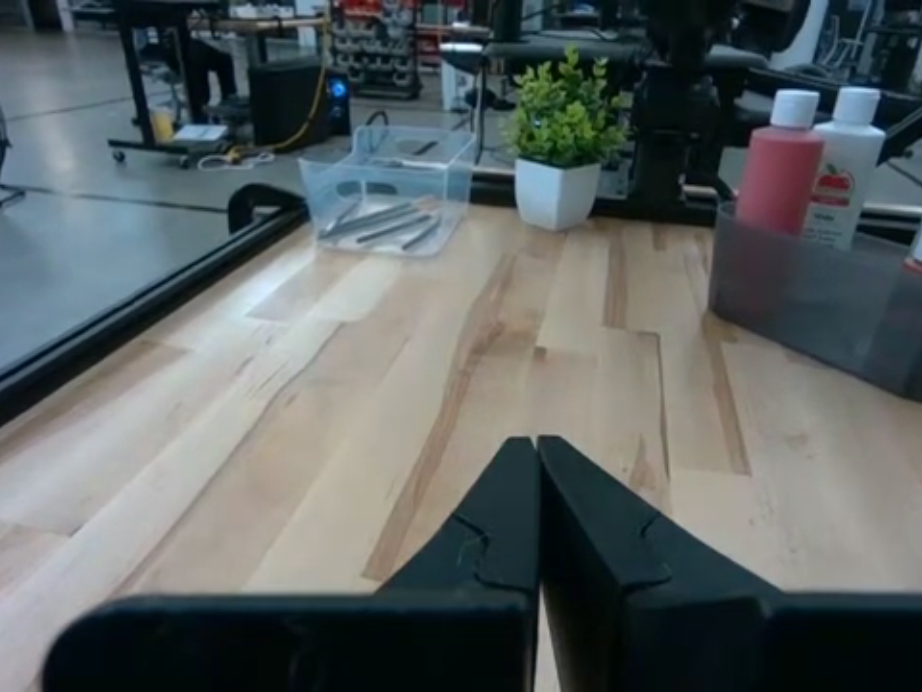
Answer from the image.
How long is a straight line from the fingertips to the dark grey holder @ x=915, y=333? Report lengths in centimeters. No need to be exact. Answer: Approx. 38 centimeters
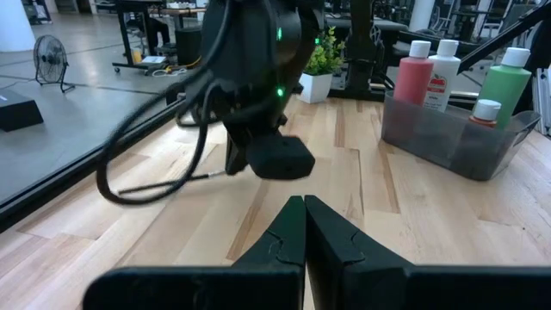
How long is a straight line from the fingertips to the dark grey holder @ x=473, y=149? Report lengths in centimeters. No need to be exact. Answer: Approx. 38 centimeters
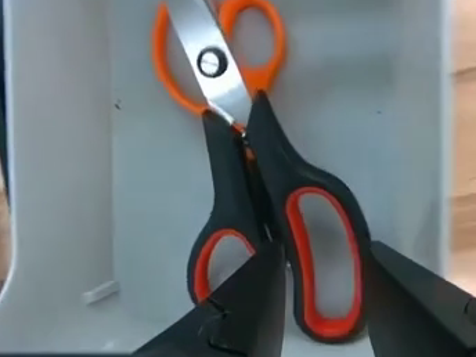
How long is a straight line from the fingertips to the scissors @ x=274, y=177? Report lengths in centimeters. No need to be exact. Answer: Approx. 5 centimeters
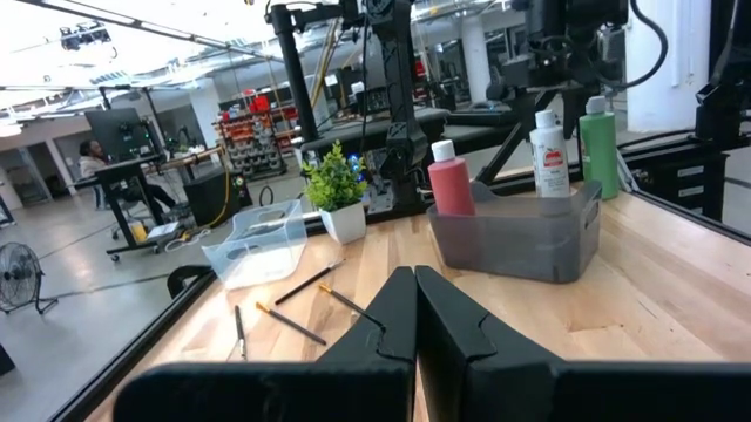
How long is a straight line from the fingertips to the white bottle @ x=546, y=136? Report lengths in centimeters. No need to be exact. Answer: Approx. 43 centimeters
